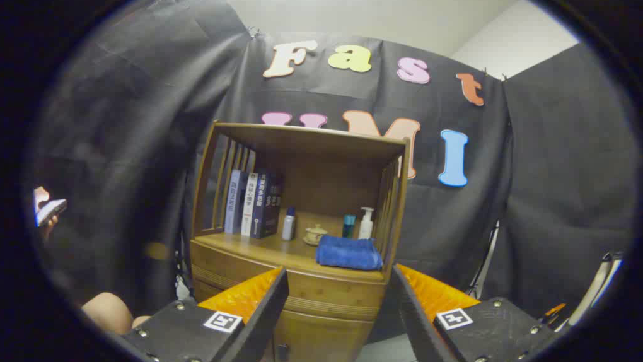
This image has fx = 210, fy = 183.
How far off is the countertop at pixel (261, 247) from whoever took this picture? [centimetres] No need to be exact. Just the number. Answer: 59
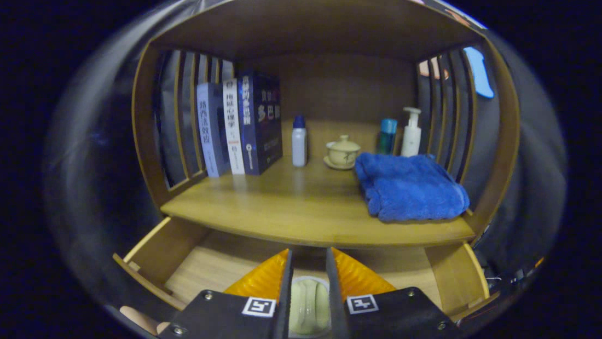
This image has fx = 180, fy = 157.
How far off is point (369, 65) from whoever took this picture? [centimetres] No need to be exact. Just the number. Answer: 40
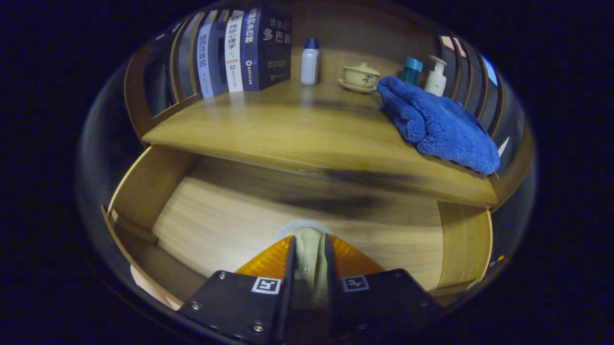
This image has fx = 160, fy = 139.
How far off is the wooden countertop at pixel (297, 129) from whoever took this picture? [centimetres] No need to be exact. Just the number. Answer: 14
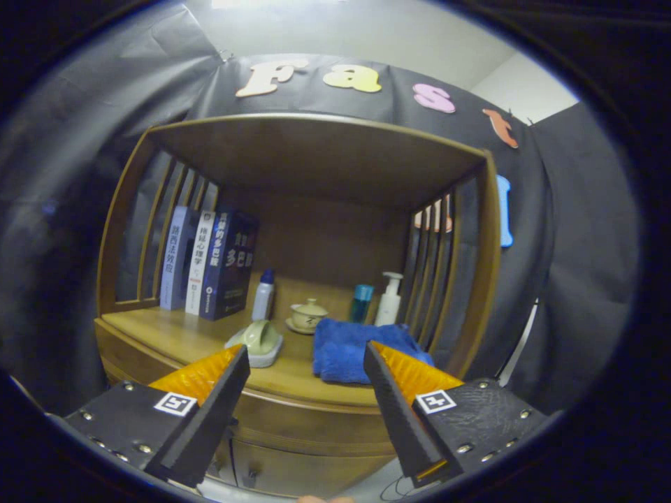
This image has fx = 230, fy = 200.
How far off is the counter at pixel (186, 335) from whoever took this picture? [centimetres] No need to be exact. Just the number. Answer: 30
